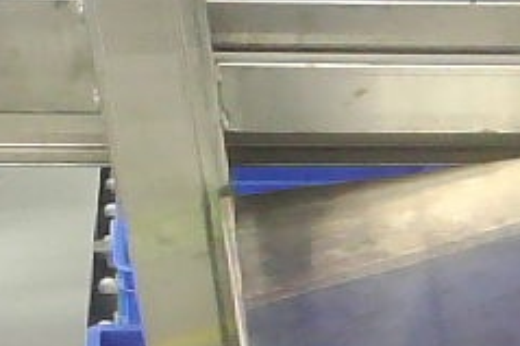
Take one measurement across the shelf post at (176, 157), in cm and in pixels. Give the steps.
Physical size ≈ 6.0 cm
Endpoints: (113, 167), (225, 151)
Size in pixels = √((225 - 113)² + (167 - 151)²) = 113 px
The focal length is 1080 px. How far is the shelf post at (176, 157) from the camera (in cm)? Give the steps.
Distance from the camera = focal length · physical size / size in pixels = 1080 · 6.0 / 113 = 57.3 cm
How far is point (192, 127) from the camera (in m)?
0.568
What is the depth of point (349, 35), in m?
0.625
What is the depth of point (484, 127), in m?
0.640
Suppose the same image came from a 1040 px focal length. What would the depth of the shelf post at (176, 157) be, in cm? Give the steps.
Distance from the camera = focal length · physical size / size in pixels = 1040 · 6.0 / 113 = 55.2 cm
